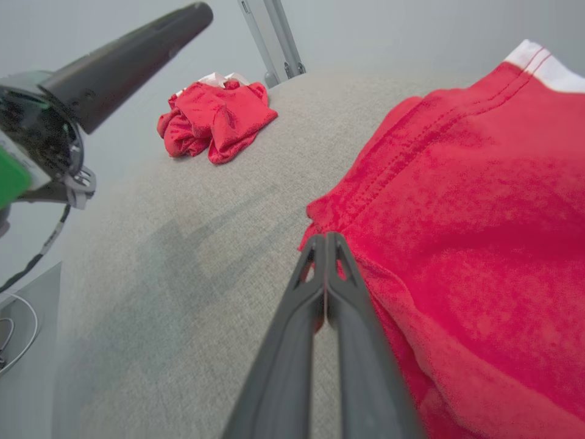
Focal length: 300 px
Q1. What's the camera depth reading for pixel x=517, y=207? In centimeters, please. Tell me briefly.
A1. 10.7 centimeters from the camera.

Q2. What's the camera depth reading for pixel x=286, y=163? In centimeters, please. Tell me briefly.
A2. 28.6 centimeters from the camera.

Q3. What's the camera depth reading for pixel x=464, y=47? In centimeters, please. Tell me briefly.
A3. 57.2 centimeters from the camera.

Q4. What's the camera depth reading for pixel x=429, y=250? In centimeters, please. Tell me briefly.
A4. 12.5 centimeters from the camera.

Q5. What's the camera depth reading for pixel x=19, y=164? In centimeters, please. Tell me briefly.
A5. 12.8 centimeters from the camera.

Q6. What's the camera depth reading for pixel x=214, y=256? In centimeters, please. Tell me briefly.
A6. 23.2 centimeters from the camera.

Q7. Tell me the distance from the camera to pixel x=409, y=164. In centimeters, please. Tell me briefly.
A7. Looks like 13.8 centimeters.

